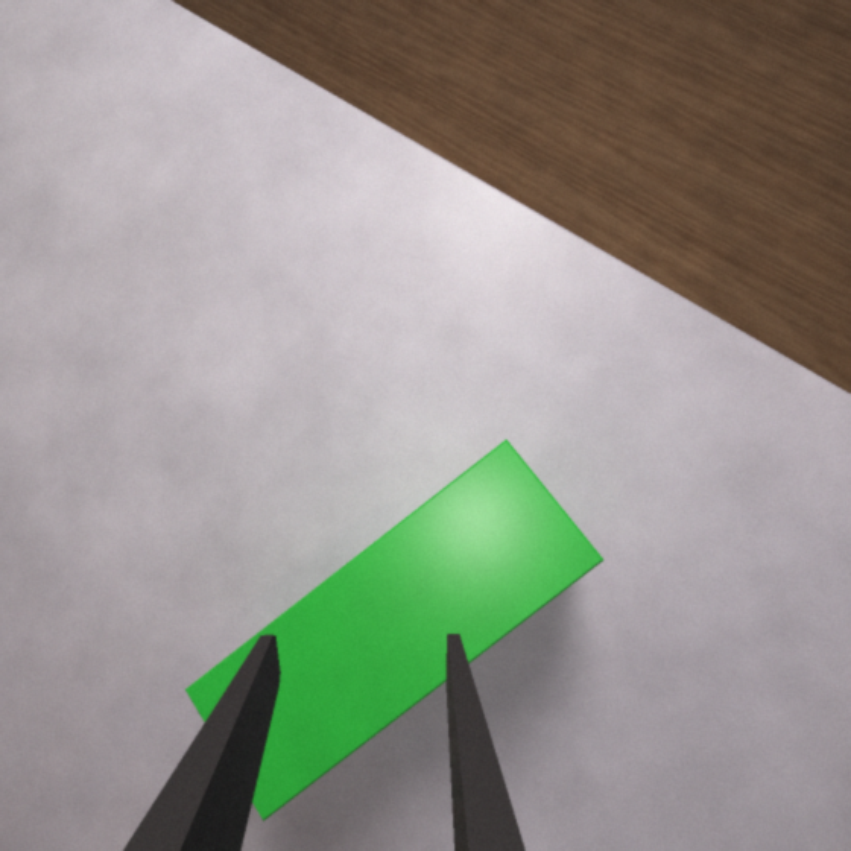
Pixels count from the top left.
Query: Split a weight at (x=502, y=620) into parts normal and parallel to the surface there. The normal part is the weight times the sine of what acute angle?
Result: around 90°
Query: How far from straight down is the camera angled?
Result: around 11°
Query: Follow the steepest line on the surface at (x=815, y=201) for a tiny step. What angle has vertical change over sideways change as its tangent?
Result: around 0°
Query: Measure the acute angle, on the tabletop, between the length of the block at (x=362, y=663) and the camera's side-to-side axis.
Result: around 37°
